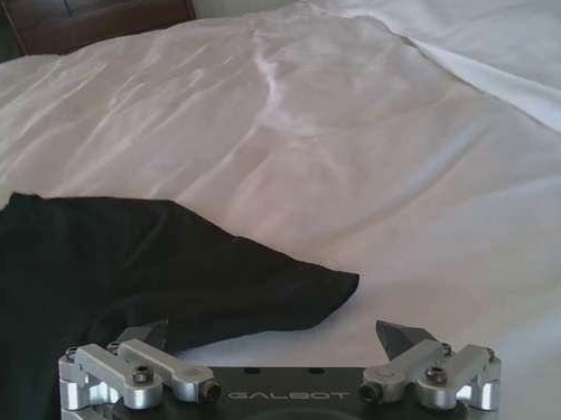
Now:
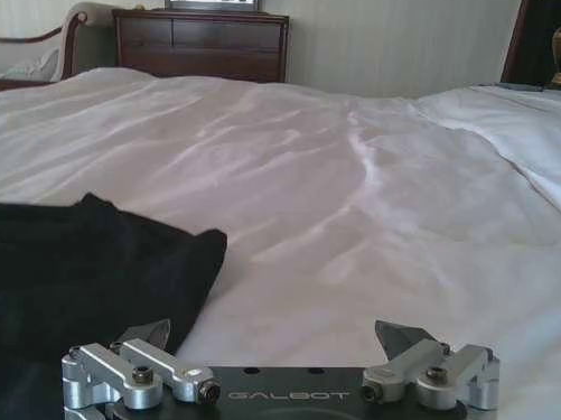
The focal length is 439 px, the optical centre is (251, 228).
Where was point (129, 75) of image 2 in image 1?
[32, 63]
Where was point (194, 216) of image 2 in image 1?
[117, 181]
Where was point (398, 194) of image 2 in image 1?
[298, 101]
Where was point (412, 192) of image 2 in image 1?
[311, 94]
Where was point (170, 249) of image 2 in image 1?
[99, 217]
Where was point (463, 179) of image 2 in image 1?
[356, 68]
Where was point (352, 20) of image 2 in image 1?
out of view
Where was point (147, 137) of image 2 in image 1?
[61, 121]
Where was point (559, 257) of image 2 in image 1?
[433, 114]
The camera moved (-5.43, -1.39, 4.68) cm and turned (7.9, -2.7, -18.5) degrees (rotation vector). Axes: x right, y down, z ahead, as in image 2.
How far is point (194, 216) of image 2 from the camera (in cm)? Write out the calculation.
Match in image 1: (117, 181)
Lens distortion: small
Without the rotation = (117, 181) rotated by (-7.9, 2.7, 18.5) degrees = (152, 205)
Disparity in x = 152 − 194 = -42 px
Pixels from centre = 152 − 251 = -99 px
Depth = (focal length × move right − pixels from centre × move ahead) ÷ disparity = (439 × (-5.43) − (-99) × 4.68) ÷ (-42) = (-2383.77 − (-463.32)) ÷ (-42) = -1920.45 ÷ (-42) = 45.7 cm
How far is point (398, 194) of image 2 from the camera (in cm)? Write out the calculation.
Match in image 1: (298, 101)
Lens distortion: small
Without the rotation = (298, 101) rotated by (-7.9, 2.7, 18.5) degrees = (345, 187)
Disparity in x = 345 − 398 = -53 px
Pixels from centre = 345 − 251 = 94 px
Depth = (focal length × move right − pixels from centre × move ahead) ÷ disparity = (439 × (-5.43) − 94 × 4.68) ÷ (-53) = (-2383.77 − 439.92) ÷ (-53) = -2823.69 ÷ (-53) = 53.3 cm
